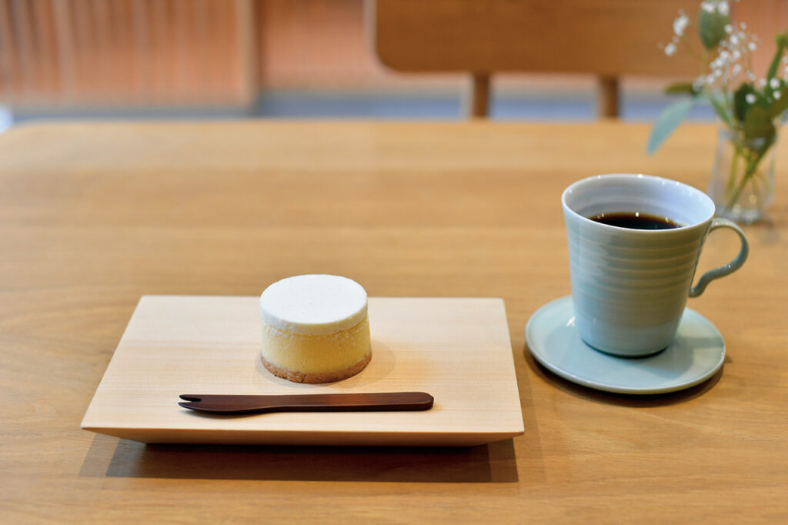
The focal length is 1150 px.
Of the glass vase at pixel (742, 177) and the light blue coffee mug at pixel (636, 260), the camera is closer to the light blue coffee mug.
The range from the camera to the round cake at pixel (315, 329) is 24.0 in.
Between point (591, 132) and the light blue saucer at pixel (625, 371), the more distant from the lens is point (591, 132).
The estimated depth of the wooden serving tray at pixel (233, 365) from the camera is 24.9 in.
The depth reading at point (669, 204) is 27.0 in.
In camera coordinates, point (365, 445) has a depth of 23.6 in.
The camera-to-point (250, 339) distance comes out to 25.8 in.
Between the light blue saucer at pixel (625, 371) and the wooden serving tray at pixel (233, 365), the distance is 8.7 in.
